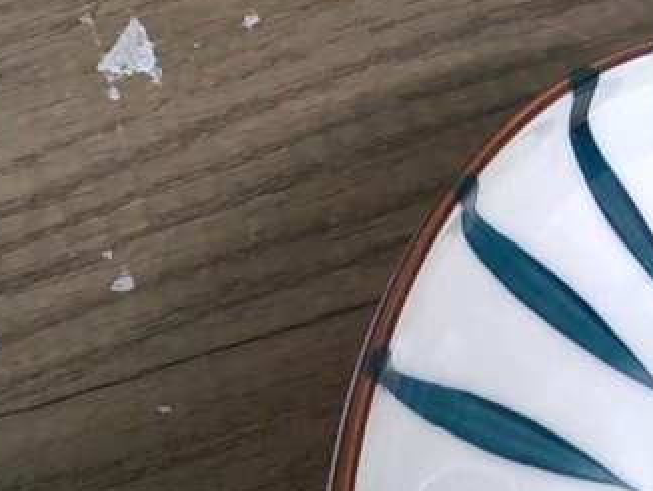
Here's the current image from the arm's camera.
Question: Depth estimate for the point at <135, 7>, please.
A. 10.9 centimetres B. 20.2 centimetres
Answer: B

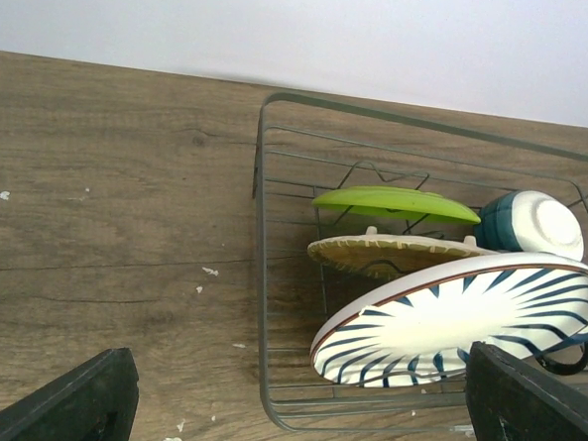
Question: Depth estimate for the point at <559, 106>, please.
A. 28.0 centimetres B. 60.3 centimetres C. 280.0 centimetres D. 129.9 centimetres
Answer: B

